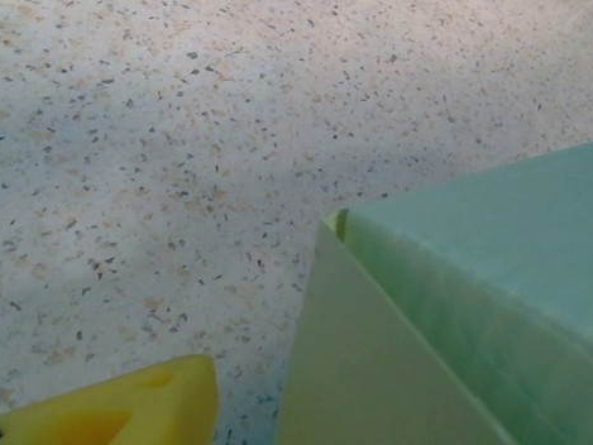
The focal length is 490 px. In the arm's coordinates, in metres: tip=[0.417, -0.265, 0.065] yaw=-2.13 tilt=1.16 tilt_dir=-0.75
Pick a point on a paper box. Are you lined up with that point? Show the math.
Paper box: pixel (498, 321)
Going straight down, the gripper lands at: (321, 382)
Error right in the image ~ -0.005 m (as if seen from straight overhead; perspective puts the point's pixel right of the landing spot)
Error up in the image ~ -0.010 m (as if seen from straight overhead; perspective puts the point's pixel above the landing spot)
Image right, in the arm's axes = (cos(yaw), sin(yaw)) = (cos(-2.13), sin(-2.13)) = (-0.531, -0.848)
Image up, in the arm's axes = (-sin(yaw), cos(yaw)) = (0.848, -0.531)
Move = error right * image right + error up * image up = -0.005 * (-0.531, -0.848) + (-0.010) * (0.848, -0.531) = (-0.006, 0.010) m
Target = tip + move = (0.417, -0.265) + (-0.006, 0.010) = (0.411, -0.255) m
Length of the move = sqrt((-0.006)**2 + 0.010**2) = 0.012 m
Lined up (within 0.02 m)? 0.012 < 0.02, so yes
